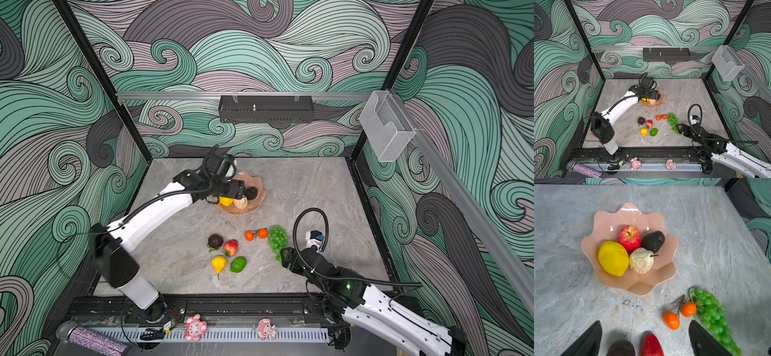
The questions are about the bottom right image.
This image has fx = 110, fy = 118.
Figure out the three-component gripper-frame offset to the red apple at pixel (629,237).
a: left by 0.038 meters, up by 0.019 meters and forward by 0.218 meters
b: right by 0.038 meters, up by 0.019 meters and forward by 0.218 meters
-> a
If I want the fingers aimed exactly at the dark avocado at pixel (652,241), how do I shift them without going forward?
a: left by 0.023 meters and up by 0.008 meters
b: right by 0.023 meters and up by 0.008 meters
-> b
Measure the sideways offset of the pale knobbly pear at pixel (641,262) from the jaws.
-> left by 0.006 meters
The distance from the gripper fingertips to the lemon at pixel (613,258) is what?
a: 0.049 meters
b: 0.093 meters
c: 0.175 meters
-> c
